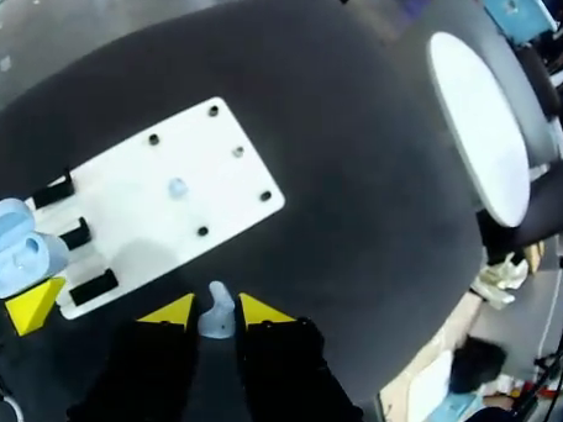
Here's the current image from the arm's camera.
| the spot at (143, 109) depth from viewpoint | 27.4 centimetres. |
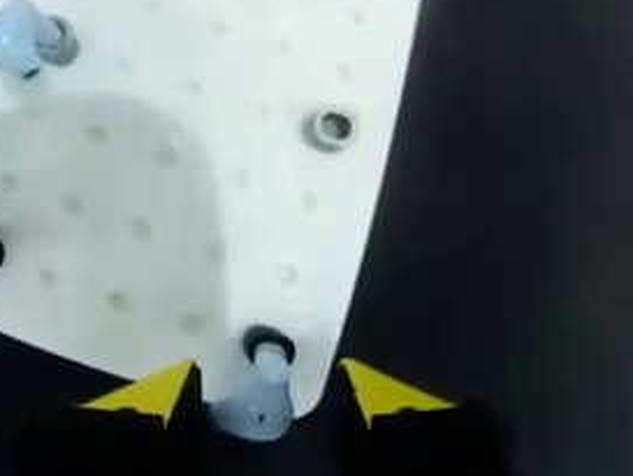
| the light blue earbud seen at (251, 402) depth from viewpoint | 9.6 centimetres. |
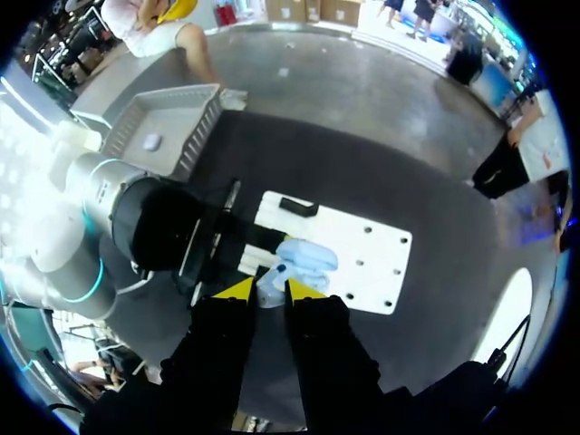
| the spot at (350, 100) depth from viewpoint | 128.4 centimetres. |
